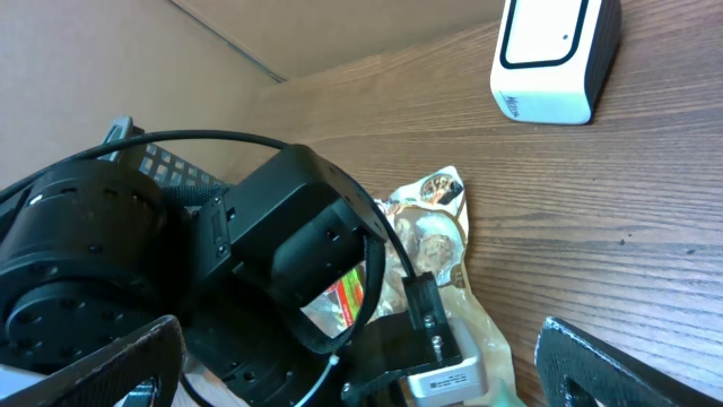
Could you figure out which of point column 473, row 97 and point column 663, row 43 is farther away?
point column 473, row 97
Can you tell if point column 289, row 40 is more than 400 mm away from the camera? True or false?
True.
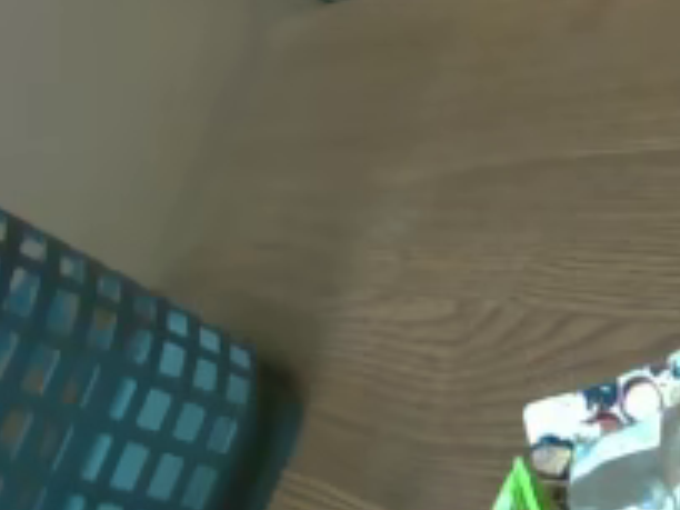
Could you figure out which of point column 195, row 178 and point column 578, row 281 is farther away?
point column 195, row 178
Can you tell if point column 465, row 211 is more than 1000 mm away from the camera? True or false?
False.
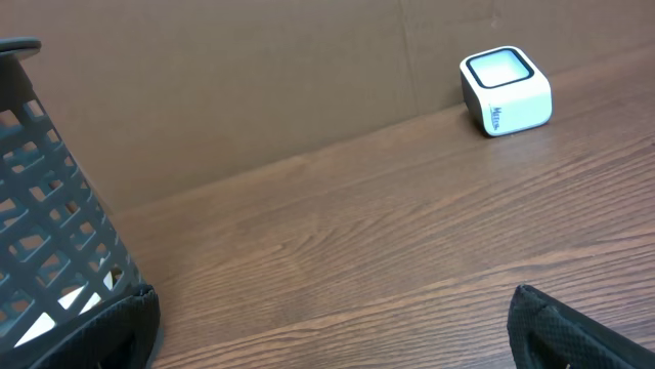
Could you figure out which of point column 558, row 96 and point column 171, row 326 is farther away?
point column 558, row 96
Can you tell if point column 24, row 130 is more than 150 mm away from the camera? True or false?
True.
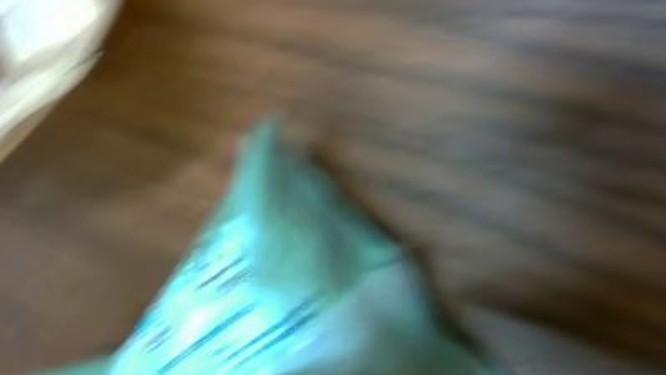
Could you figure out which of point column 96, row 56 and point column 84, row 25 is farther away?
point column 96, row 56
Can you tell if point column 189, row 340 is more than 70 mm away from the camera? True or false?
True.
